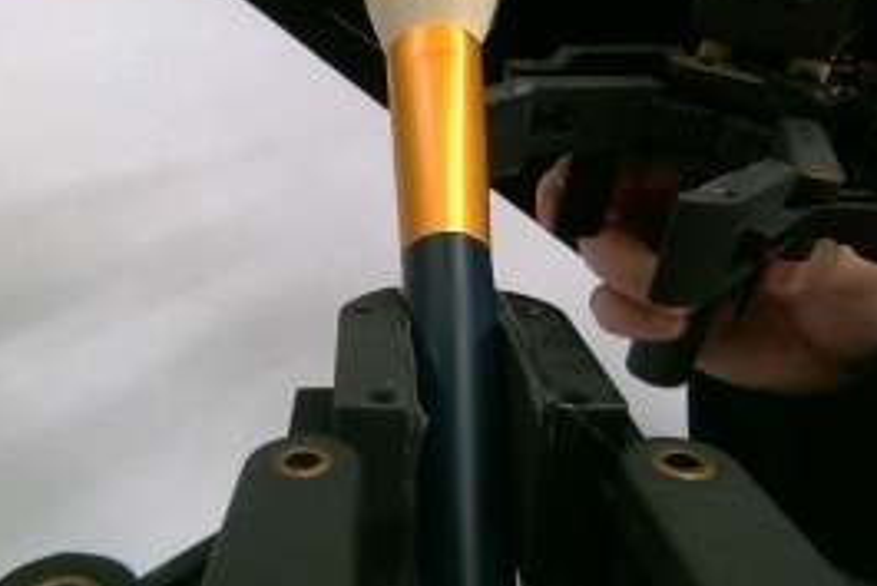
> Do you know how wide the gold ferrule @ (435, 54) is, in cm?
1.4
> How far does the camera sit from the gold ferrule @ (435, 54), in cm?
10.9
